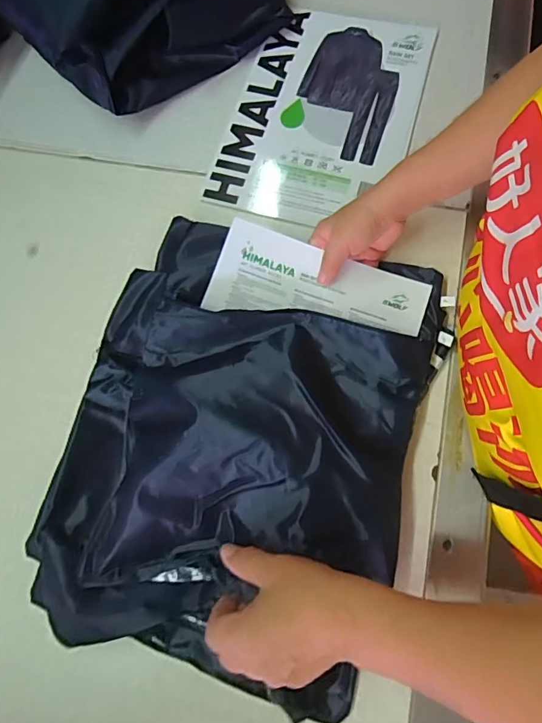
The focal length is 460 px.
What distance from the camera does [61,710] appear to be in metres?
0.497

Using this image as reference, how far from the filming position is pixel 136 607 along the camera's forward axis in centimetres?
46.2

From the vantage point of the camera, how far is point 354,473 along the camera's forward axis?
42.0cm

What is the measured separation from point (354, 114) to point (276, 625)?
481 mm

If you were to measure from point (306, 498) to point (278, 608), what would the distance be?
0.247 feet

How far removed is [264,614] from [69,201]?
46.7cm

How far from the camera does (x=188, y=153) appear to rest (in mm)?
528

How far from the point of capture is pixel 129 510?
457mm

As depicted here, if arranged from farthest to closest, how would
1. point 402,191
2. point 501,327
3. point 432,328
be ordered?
point 432,328, point 402,191, point 501,327

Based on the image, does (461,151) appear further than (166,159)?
No

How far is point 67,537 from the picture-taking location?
0.491 metres

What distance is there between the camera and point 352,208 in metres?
0.405

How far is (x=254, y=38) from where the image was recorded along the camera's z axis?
1.665 feet

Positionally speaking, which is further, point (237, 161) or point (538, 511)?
point (237, 161)

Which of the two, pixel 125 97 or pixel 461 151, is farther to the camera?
pixel 125 97

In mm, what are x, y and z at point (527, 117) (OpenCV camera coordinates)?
(152, -145, 226)

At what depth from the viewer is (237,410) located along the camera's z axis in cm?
44.0

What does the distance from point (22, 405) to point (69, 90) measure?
34.8cm

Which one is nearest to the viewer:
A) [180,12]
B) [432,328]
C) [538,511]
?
[538,511]

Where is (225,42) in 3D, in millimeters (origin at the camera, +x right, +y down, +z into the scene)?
(-56, -385, 505)

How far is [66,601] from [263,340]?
0.261 m

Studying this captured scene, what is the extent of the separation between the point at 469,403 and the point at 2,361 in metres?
0.467

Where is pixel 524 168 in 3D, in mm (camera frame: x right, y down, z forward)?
(147, -112, 227)
